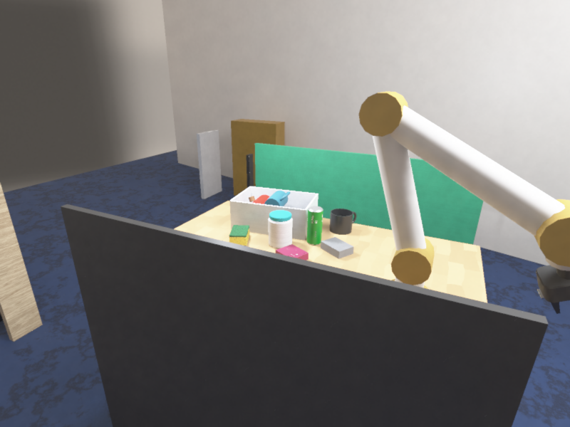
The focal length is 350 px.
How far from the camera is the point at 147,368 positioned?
102.7 centimetres

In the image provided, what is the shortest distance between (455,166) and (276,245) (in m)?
0.665

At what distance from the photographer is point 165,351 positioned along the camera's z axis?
959 millimetres

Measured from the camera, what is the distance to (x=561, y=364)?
1.843 metres

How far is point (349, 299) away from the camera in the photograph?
647mm

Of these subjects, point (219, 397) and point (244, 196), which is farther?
point (244, 196)

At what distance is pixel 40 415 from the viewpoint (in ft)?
5.003

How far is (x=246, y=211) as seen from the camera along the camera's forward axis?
131.3 cm

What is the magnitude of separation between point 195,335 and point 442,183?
119.9 centimetres

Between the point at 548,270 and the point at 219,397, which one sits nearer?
the point at 548,270

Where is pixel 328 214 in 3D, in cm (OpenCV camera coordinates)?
(22.7, 0.6, 179.7)

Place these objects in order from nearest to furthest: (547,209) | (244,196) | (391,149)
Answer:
1. (547,209)
2. (391,149)
3. (244,196)

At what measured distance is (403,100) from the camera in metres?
0.800

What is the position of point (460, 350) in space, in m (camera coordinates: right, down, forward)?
(0.297, 0.232, 0.586)

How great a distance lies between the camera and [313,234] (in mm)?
1224

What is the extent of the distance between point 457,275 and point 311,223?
48.7cm

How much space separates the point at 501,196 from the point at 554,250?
4.98 inches

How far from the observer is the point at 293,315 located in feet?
2.358

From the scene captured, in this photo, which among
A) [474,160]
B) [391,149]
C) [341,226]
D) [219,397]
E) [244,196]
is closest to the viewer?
[474,160]

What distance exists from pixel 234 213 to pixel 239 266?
0.614m

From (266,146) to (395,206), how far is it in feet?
3.640

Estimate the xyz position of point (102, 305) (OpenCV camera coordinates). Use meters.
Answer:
(-0.538, 0.272, 1.020)
